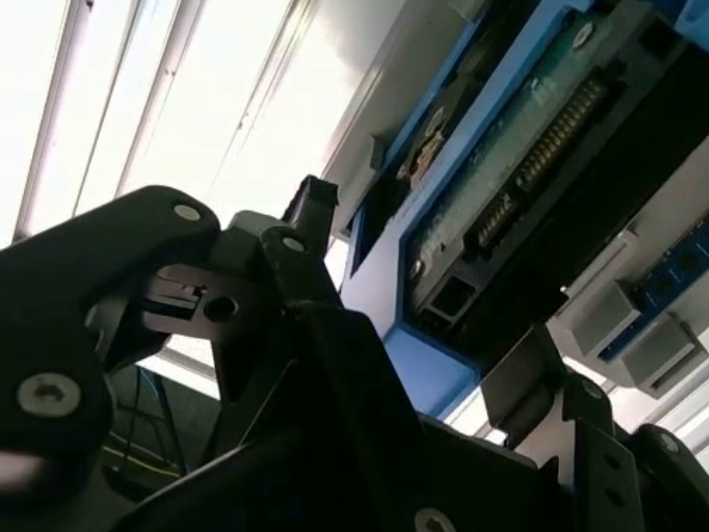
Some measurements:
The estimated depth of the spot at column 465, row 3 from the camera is 209 millimeters.
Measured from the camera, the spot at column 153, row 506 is 61 millimeters away.
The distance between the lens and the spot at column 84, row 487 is 62 millimeters.
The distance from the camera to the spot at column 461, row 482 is 80 millimeters.
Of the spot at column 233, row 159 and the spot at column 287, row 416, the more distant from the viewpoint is the spot at column 233, row 159.
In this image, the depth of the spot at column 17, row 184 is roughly 280 millimeters.
